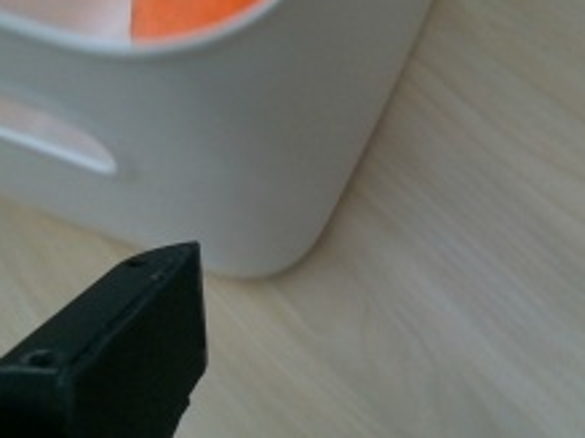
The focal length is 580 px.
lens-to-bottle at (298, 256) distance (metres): Not in frame.
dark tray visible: No.
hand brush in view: No.
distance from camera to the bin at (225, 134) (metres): 0.159
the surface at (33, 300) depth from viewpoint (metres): 0.270
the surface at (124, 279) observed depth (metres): 0.085
